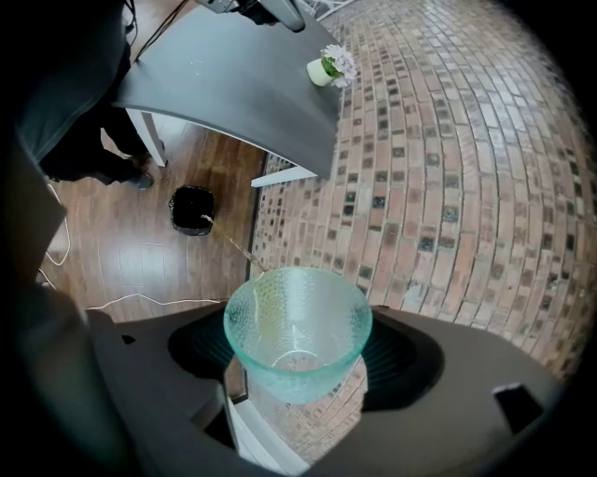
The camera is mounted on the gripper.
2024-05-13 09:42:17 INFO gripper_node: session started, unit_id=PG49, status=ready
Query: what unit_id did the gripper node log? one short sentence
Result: The logged unit_id is PG49.
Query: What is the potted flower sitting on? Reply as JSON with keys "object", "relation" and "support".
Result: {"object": "potted flower", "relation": "on", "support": "grey table"}
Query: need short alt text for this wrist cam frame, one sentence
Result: A robot gripper holds a translucent container in a room with a brick wall and wood floor.
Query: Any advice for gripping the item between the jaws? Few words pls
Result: Grip gently, keep it upright.
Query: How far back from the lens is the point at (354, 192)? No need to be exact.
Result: 0.53 meters
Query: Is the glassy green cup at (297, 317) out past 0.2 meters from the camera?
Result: Nope
